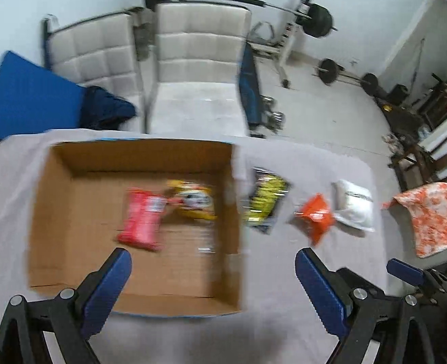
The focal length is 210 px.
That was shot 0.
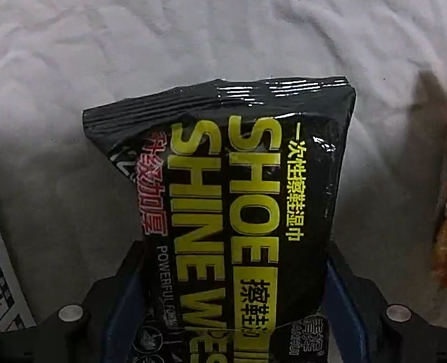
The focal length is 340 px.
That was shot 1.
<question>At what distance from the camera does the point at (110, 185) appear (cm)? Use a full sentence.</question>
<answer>From the lens, the point at (110, 185) is about 13.6 cm away.</answer>
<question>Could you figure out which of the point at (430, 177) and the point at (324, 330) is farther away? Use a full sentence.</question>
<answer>Given the point at (430, 177) and the point at (324, 330), the farther one from the lens is the point at (430, 177).</answer>
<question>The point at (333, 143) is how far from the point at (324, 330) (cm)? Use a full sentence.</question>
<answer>The distance separating the point at (324, 330) and the point at (333, 143) is roughly 6.5 cm.</answer>
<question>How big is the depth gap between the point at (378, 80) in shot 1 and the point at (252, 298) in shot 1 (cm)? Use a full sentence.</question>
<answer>Compared with the point at (252, 298) in shot 1, the point at (378, 80) in shot 1 is farther from the lens by 3.6 cm.</answer>
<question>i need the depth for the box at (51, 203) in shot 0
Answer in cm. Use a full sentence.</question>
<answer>The distance between the lens and the box at (51, 203) in shot 0 is 27.8 cm.</answer>
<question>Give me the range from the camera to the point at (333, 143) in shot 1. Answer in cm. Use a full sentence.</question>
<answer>Seen from the camera, the point at (333, 143) in shot 1 lies at a depth of 8.9 cm.</answer>
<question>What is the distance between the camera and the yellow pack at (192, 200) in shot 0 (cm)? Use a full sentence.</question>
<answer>Judging by eye, the yellow pack at (192, 200) in shot 0 is 35.6 cm from the camera.</answer>
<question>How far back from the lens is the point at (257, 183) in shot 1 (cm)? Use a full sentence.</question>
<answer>The depth of the point at (257, 183) in shot 1 is 9.1 cm.</answer>
